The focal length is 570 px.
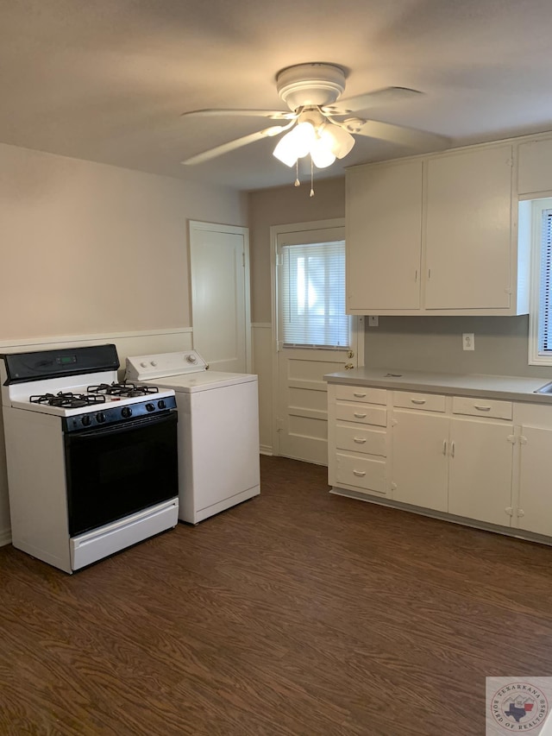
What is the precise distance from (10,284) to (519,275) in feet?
10.2

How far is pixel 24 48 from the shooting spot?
2090 mm

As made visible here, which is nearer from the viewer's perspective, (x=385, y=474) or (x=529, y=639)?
(x=529, y=639)

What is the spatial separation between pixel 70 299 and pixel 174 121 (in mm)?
1425

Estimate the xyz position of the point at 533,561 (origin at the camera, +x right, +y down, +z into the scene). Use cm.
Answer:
(142, 107, 312)

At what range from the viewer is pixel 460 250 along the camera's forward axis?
366 cm

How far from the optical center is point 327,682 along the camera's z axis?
7.21 ft

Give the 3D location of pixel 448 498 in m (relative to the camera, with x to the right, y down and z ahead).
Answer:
(1.10, 0.83, 3.60)

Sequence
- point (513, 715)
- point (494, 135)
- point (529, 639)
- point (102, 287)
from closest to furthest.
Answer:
1. point (513, 715)
2. point (529, 639)
3. point (494, 135)
4. point (102, 287)

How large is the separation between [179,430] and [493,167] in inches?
101

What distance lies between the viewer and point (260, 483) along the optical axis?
14.3ft

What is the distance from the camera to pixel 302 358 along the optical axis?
497cm

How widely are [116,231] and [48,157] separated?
0.65 metres

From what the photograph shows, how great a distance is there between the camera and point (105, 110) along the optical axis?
9.14 feet

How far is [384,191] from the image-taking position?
3959 millimetres

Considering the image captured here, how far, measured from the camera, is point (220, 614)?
8.73ft

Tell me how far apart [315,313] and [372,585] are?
2.51 m

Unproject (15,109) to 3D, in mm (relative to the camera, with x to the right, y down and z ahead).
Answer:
(-1271, -1265, 2764)

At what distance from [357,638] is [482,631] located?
56cm

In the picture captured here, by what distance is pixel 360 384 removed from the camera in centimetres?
393

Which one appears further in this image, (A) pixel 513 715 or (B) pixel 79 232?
(B) pixel 79 232

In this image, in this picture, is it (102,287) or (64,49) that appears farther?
(102,287)

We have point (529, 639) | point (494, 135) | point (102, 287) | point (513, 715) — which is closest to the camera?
point (513, 715)
